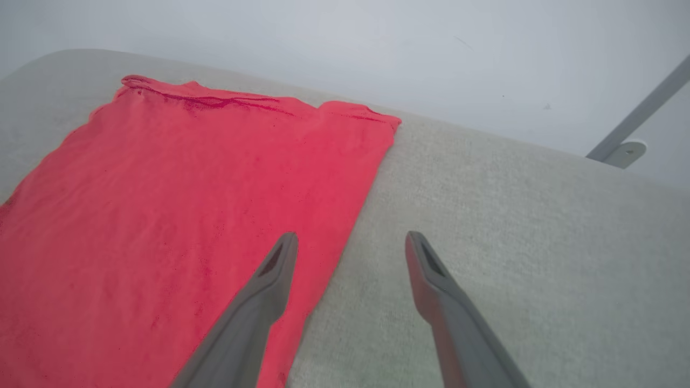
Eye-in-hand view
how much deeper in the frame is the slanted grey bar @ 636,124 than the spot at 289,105 7.0 centimetres.
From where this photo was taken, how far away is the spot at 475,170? 27.3 centimetres.
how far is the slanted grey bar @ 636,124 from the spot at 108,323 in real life 68.9 centimetres.
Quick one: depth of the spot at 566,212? 24.7 centimetres.
